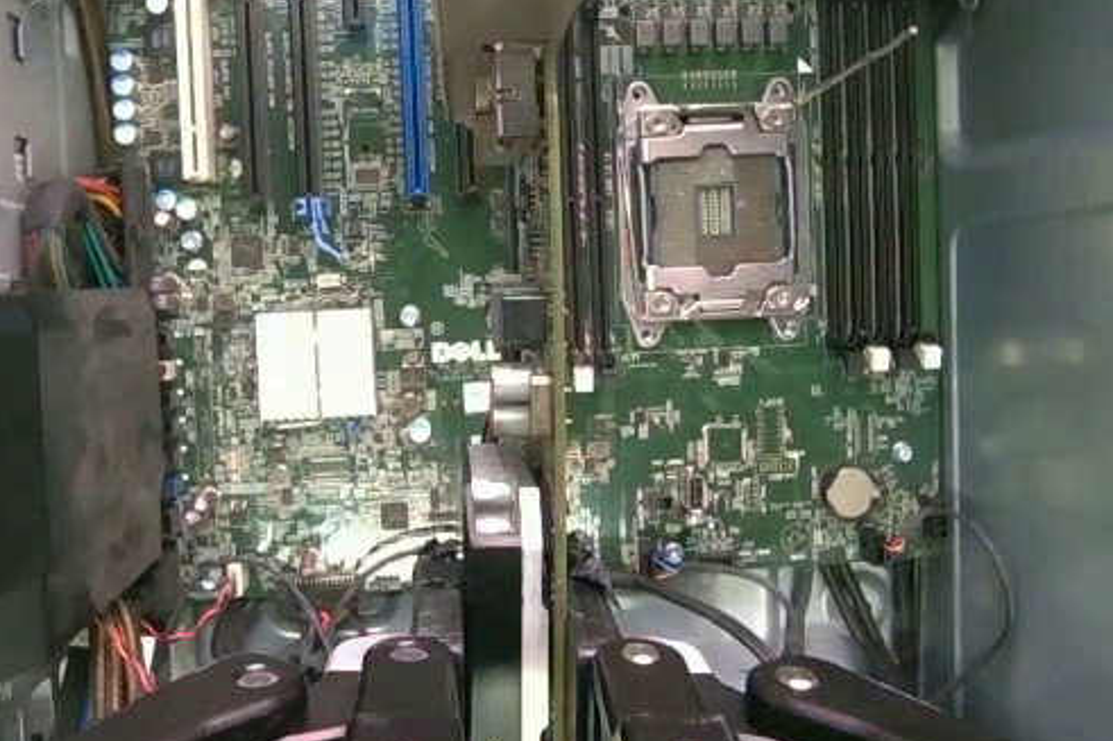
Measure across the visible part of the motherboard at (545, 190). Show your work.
Actual size: about 30.2 cm
Opposite edges: (155, 204), (932, 177)
Size in the image = sqrt((932 - 155)^2 + (204 - 177)^2) = 777 px
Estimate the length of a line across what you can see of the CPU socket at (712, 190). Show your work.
Actual size: about 8.3 cm
Opposite edges: (708, 106), (719, 318)
Size in the image = sqrt((719 - 708)^2 + (318 - 106)^2) = 212 px
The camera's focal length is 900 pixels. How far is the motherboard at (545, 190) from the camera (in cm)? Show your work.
Distance from the camera = focal length * actual size / size in the image = 900 * 30.2 / 777 = 35.0 cm
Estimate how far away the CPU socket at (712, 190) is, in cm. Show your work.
Distance from the camera = focal length * actual size / size in the image = 900 * 8.3 / 212 = 35.2 cm
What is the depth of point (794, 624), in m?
0.372
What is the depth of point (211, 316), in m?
0.343
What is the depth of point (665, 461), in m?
0.354
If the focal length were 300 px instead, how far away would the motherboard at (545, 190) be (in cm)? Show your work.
Distance from the camera = focal length * actual size / size in the image = 300 * 30.2 / 777 = 11.7 cm
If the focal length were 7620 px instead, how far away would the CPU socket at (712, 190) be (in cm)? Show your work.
Distance from the camera = focal length * actual size / size in the image = 7620 * 8.3 / 212 = 298.3 cm
